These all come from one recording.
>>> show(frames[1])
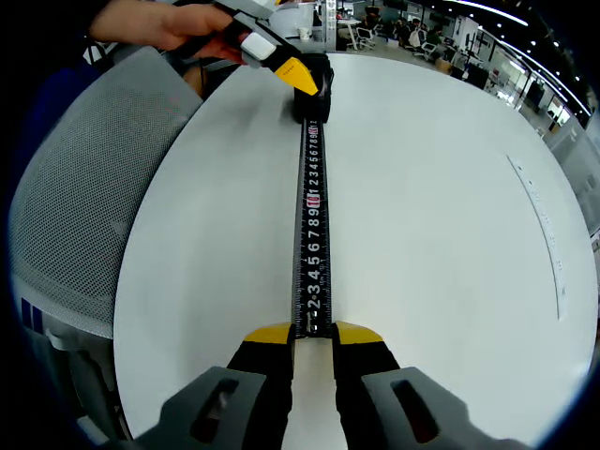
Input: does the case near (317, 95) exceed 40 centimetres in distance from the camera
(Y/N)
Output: N
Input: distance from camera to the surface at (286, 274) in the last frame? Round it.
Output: I'd say 14 centimetres.
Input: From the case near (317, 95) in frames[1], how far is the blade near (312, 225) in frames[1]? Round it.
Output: Just about 16 centimetres.
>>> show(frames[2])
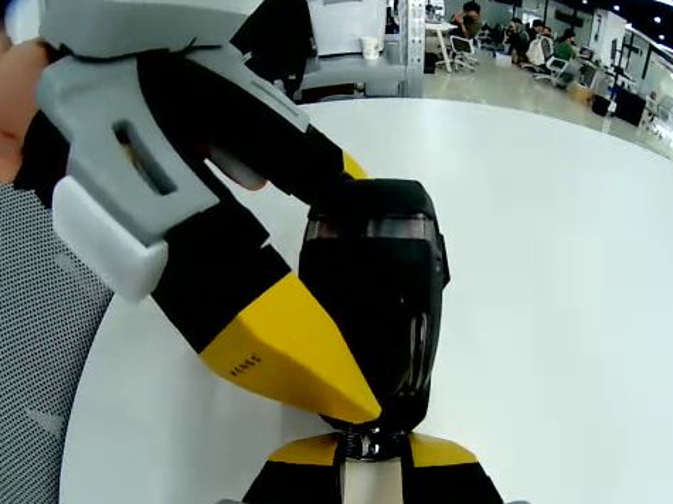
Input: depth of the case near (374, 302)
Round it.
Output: Roughly 8 centimetres from the viewpoint.
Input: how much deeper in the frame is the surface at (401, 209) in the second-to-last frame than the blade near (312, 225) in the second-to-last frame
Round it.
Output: Roughly 2 centimetres farther from the camera.
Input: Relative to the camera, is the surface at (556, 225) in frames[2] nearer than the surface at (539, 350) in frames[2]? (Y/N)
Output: N
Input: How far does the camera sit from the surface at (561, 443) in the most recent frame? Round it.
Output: Depth: 9 centimetres.
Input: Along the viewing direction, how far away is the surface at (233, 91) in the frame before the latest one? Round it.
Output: Roughly 31 centimetres.
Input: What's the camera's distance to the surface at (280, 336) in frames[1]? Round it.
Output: About 9 centimetres from the camera.
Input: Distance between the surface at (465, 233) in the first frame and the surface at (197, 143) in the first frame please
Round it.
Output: I get 34 centimetres.
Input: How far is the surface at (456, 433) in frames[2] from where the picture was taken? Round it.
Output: Maybe 11 centimetres.
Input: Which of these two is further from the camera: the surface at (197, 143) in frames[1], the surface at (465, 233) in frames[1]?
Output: I'd go with the surface at (197, 143) in frames[1].
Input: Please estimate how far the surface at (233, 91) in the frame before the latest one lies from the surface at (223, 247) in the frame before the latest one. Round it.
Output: Straight line: 34 centimetres.
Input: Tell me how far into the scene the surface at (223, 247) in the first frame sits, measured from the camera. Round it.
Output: Roughly 16 centimetres from the viewpoint.
